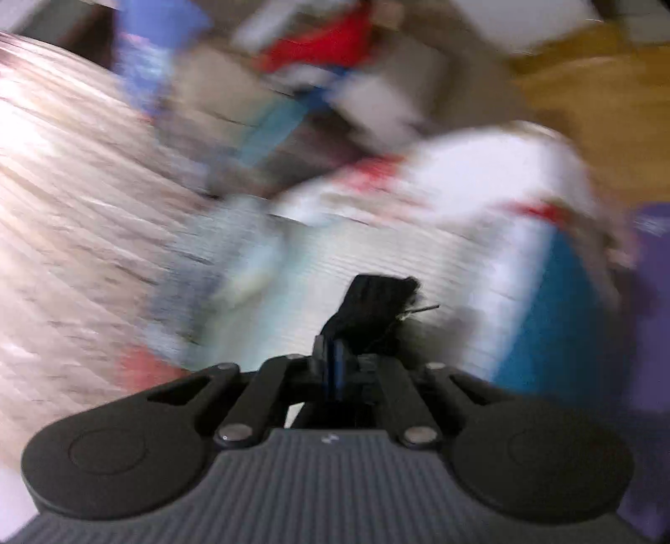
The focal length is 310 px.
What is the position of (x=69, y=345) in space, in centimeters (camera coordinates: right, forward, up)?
(-127.5, 111.9, -38.4)

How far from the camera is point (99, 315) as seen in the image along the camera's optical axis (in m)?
1.20

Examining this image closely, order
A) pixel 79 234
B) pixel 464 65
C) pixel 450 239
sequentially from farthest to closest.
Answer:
pixel 79 234, pixel 464 65, pixel 450 239

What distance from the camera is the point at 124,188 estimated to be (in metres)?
1.23

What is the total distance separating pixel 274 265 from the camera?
24.76 inches

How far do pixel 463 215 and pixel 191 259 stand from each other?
2.692 feet

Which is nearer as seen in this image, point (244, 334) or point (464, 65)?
point (464, 65)

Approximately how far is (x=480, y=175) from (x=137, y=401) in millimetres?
317

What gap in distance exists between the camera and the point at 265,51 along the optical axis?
0.42m

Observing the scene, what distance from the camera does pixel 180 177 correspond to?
4.441 ft

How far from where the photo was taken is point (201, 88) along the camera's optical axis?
55.7 cm

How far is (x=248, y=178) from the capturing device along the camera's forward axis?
3.219ft

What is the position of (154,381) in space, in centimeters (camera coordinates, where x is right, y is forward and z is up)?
(-50.9, 77.6, -33.4)

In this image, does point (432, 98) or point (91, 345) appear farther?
point (91, 345)

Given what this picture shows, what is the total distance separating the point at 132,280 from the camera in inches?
50.49

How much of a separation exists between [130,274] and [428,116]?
4.606 feet

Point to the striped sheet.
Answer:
(377, 268)

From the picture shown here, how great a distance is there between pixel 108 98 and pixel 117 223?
2.180 ft
